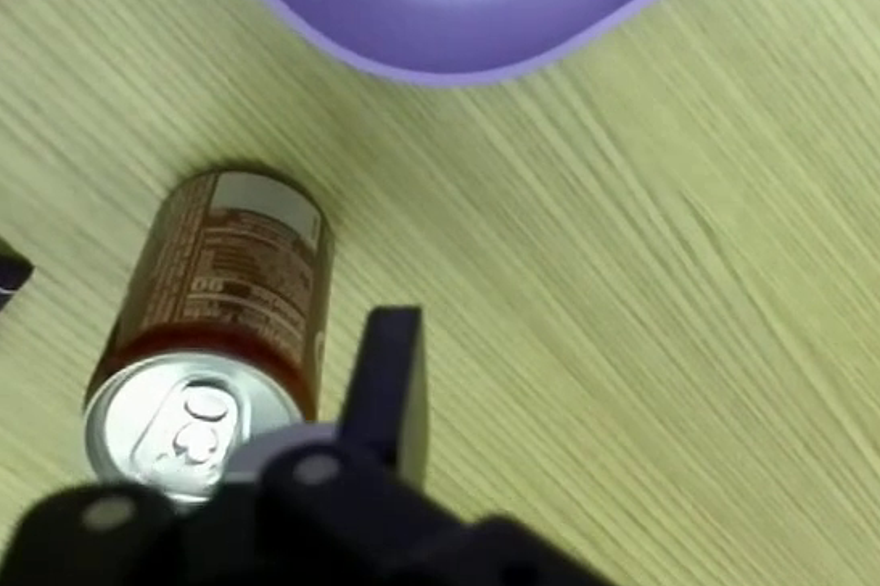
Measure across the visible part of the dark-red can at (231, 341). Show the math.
Actual size ≈ 5.6 cm
Endpoints: (124, 298), (321, 378)
Size in pixels = √((321 − 124)² + (378 − 298)²) = 213 px
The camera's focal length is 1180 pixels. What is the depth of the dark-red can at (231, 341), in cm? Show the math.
Distance = focal length × actual size / size in pixels = 1180 × 5.6 / 213 = 31.0 cm
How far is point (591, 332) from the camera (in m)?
0.41
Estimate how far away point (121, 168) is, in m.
0.36
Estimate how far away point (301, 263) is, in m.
0.33
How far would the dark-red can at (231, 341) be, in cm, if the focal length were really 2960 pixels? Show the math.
Distance = focal length × actual size / size in pixels = 2960 × 5.6 / 213 = 77.8 cm
